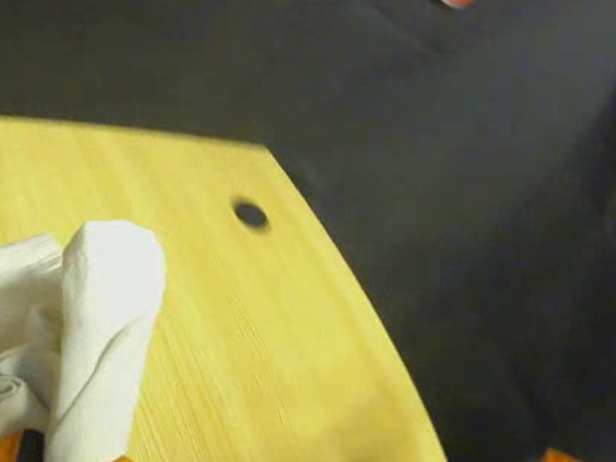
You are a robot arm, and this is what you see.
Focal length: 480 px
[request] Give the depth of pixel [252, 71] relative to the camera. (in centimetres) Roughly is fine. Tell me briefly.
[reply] It's about 52 cm away.
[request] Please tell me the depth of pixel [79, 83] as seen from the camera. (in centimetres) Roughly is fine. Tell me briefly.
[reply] About 41 cm.
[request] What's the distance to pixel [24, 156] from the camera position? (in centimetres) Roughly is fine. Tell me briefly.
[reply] Approximately 41 cm.
